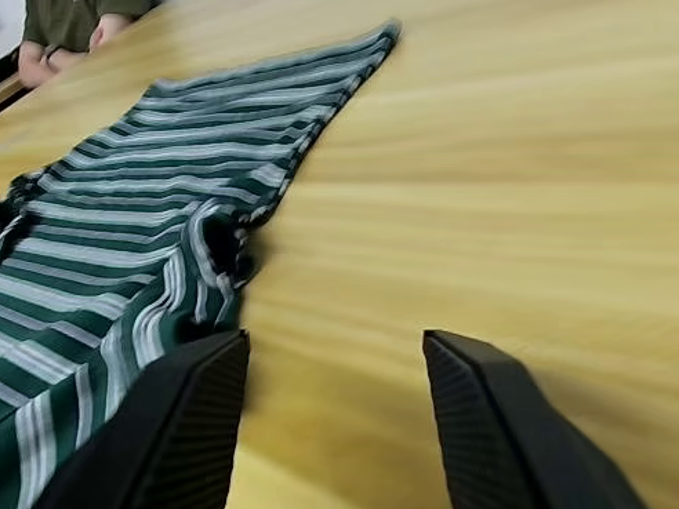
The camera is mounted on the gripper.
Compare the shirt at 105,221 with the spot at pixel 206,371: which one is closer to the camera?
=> The spot at pixel 206,371.
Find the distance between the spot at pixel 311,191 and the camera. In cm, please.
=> 22.6 cm.
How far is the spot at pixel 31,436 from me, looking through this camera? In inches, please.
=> 6.3 in.
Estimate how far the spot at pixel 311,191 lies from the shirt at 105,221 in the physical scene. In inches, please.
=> 6.4 in.
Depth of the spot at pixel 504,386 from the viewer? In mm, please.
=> 68 mm.
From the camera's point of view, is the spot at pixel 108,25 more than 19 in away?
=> Yes.
